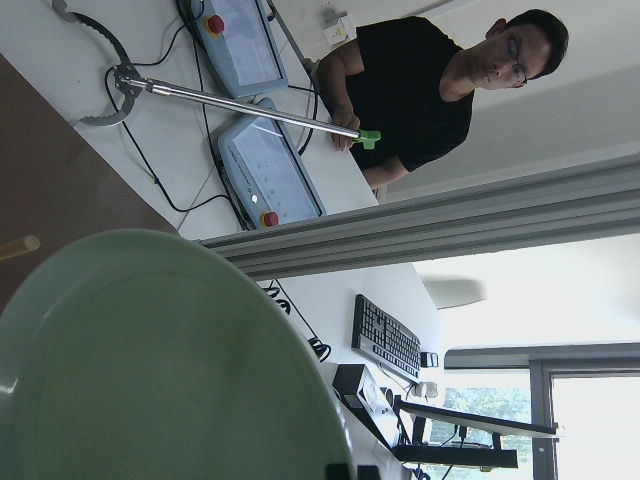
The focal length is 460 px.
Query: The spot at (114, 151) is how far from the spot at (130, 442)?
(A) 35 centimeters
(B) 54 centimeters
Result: B
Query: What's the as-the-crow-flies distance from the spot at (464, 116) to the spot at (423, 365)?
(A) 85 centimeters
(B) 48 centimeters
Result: A
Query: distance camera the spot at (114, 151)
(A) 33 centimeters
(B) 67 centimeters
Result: B
